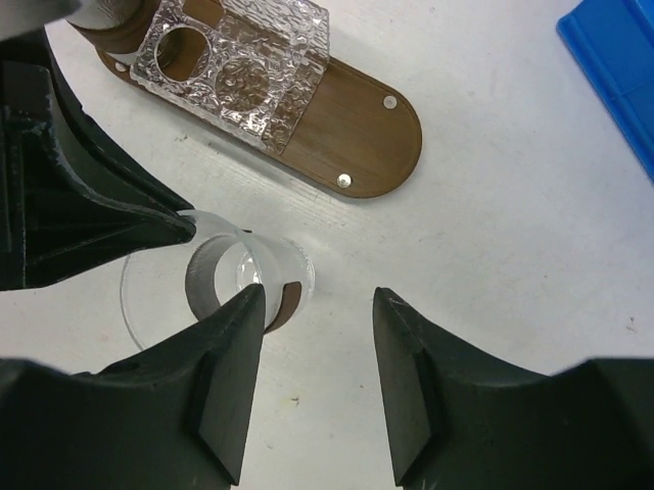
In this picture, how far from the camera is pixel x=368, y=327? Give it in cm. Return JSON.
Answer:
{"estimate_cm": 36.6}
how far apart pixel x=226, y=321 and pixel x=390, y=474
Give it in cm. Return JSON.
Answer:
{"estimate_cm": 33.6}
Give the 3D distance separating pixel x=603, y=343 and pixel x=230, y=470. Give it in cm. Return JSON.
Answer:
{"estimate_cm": 38.6}
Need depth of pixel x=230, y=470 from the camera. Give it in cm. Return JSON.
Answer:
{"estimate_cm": 9.6}
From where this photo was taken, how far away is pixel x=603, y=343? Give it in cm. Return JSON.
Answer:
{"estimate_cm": 36.3}
